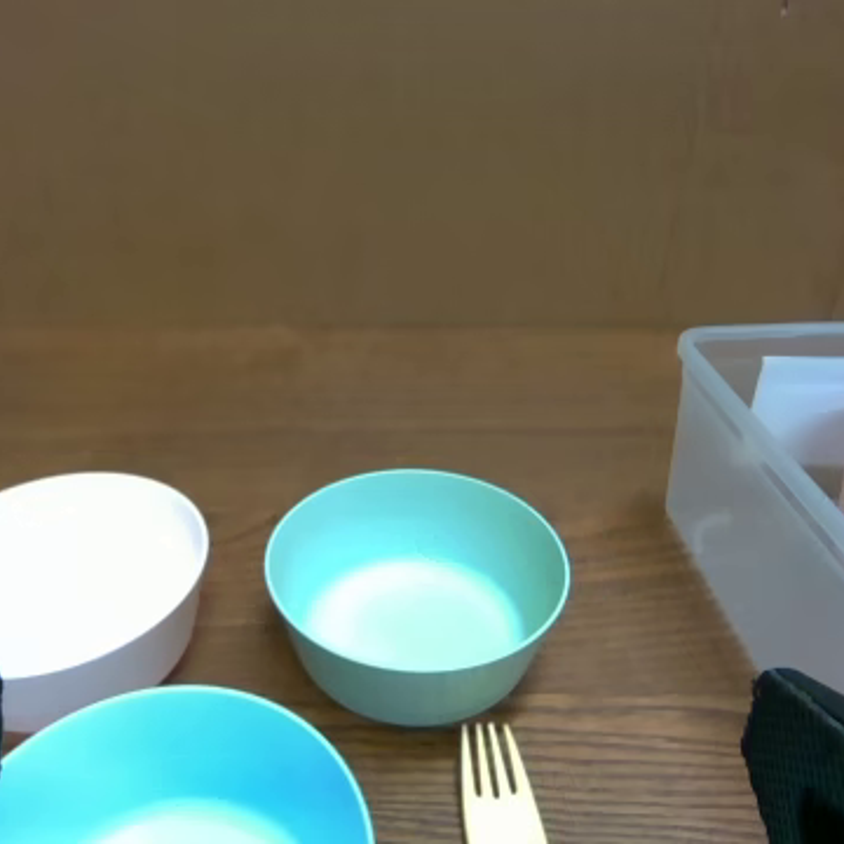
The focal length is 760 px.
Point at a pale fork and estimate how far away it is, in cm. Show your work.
Location: (500, 777)
Opposite edges: (463, 786), (528, 782)
Apparent size = sqrt((528 - 463)^2 + (786 - 782)^2) = 65 px
Real size ≈ 2.3 cm
Depth = focal length * real size / apparent size = 760 * 2.3 / 65 = 26.9 cm
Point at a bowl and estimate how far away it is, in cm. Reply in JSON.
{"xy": [416, 566], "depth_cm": 35.5}
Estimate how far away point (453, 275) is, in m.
0.592
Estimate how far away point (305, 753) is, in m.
0.230
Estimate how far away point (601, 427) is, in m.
0.483
